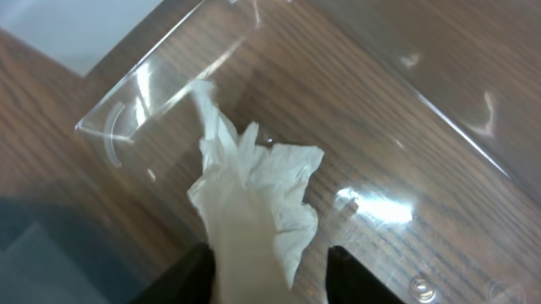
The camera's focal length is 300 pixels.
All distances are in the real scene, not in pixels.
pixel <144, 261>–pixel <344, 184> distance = 12.2 cm
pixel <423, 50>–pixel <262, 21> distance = 9.9 cm
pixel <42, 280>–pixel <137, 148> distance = 9.2 cm
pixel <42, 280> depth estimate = 17.0 cm
